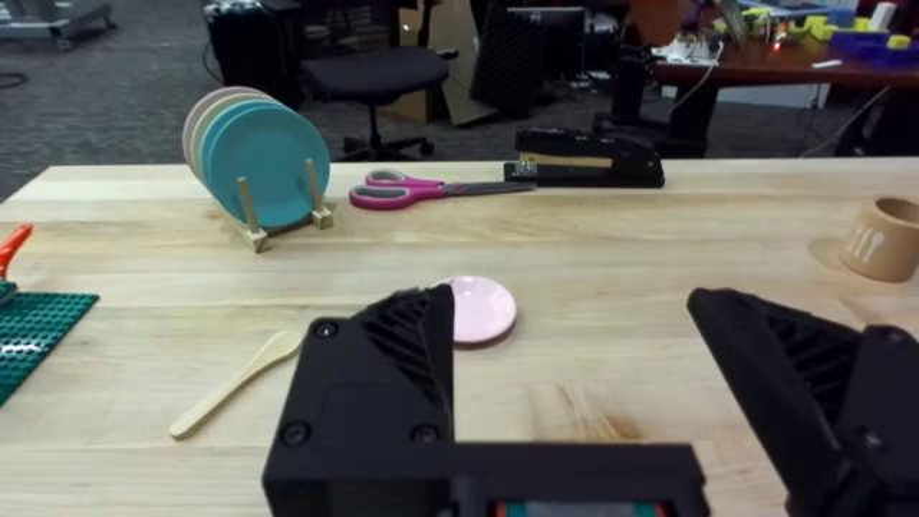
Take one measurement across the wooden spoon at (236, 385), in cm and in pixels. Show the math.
True size ≈ 11.1 cm
Edge pixels: (176, 438), (298, 332)
Apparent size = √((298 - 176)² + (438 - 332)²) = 162 px
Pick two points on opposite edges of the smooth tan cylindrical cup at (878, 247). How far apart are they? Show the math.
True size ≈ 7.4 cm
Edge pixels: (878, 197), (878, 279)
Apparent size = 279 - 197 = 82 px
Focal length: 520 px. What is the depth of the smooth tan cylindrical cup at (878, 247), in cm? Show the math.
Distance from the camera = focal length · true size / apparent size = 520 · 7.4 / 82 = 46.9 cm
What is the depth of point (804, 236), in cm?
52.4
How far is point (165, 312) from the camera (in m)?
0.43
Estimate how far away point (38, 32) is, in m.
3.98
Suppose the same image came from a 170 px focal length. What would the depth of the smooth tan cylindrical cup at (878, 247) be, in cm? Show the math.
Distance from the camera = focal length · true size / apparent size = 170 · 7.4 / 82 = 15.3 cm
